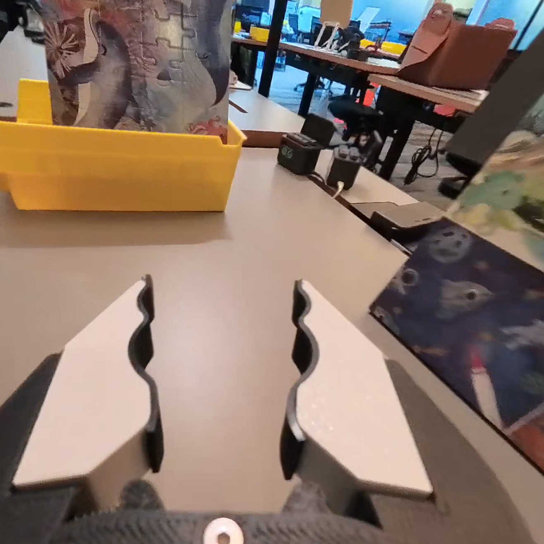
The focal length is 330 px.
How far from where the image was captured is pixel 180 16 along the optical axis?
42.1 centimetres

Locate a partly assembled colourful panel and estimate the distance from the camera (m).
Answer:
[139, 28], 0.407 m

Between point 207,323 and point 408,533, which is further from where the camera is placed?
point 207,323

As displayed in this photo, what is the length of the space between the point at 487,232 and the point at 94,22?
0.461m

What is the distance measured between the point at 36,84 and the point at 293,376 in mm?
543

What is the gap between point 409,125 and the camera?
2.413 m

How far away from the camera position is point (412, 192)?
120.13 inches

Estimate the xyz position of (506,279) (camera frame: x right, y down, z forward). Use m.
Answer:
(0.177, 0.010, 0.292)

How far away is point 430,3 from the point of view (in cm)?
585.3

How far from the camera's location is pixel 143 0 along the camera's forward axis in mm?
405

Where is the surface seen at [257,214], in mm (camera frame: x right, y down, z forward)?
(-29, -79, 504)

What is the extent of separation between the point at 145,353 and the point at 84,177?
0.361 m

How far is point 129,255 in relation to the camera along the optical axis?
0.357 m

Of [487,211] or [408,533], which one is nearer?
[408,533]

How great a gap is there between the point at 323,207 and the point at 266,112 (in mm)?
510

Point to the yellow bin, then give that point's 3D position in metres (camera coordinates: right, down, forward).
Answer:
(111, 170), at (-0.194, -0.116, 0.386)

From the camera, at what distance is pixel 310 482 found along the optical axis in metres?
0.069

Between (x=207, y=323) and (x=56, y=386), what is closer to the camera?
(x=56, y=386)

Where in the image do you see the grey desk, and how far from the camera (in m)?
(68,260), 0.324 m

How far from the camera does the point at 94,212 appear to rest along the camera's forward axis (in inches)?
16.26
